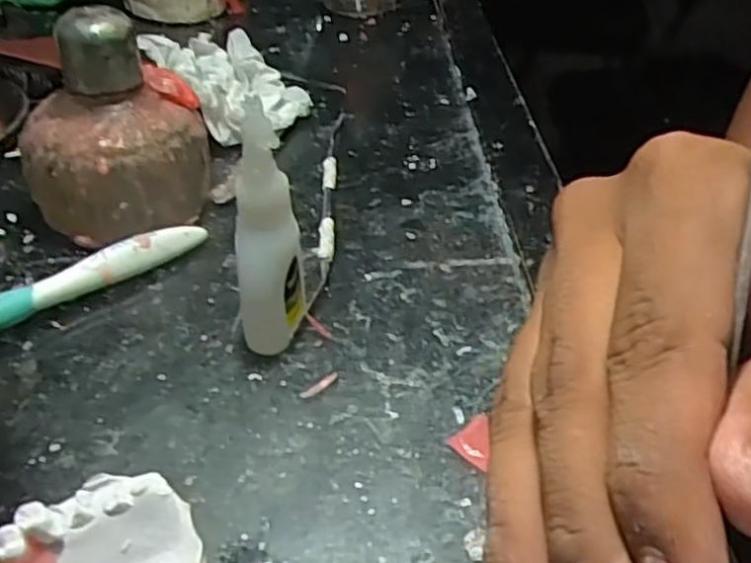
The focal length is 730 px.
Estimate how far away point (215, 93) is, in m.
0.352
